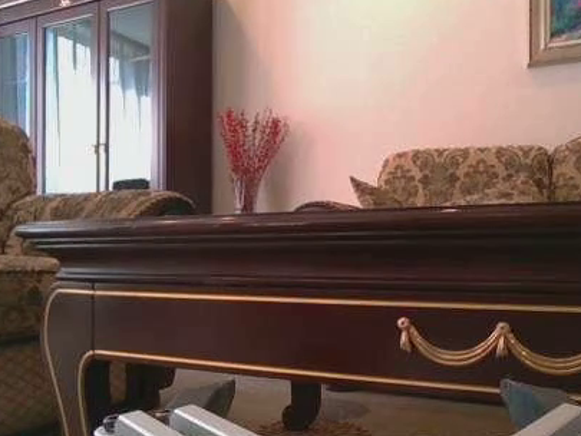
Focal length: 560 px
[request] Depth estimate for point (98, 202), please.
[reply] Close to 1.81 meters.
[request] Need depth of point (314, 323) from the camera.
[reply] Somewhere near 0.70 meters.
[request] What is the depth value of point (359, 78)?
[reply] Around 3.02 meters.
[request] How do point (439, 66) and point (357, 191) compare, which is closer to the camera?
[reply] Going with point (357, 191).
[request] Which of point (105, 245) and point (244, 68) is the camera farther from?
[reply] It's point (244, 68).
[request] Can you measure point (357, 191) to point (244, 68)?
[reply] 1.56 meters or so.
